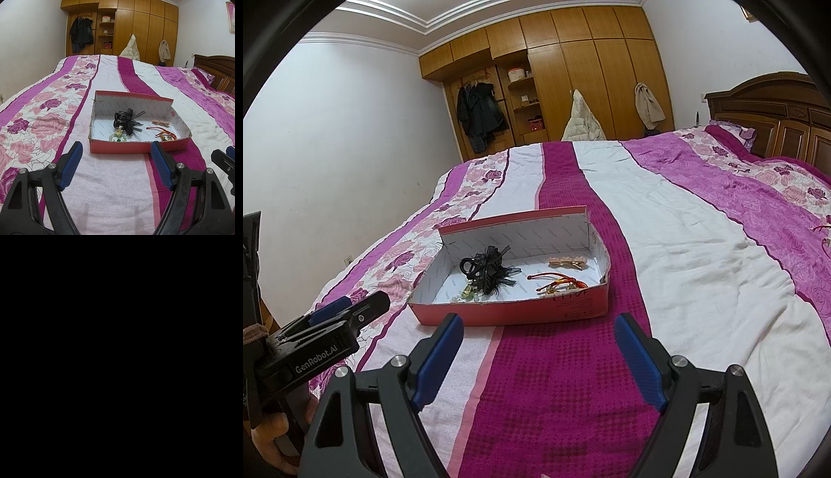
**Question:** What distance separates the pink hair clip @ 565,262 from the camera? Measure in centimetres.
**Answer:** 35.7

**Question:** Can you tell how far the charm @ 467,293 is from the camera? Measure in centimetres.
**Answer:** 33.4

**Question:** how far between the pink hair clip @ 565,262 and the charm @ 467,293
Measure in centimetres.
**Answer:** 16.3

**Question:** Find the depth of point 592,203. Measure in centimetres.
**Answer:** 56.9

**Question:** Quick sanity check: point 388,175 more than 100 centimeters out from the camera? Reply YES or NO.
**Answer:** YES

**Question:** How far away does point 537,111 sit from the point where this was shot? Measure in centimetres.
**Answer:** 255.4

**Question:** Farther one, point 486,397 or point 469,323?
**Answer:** point 469,323

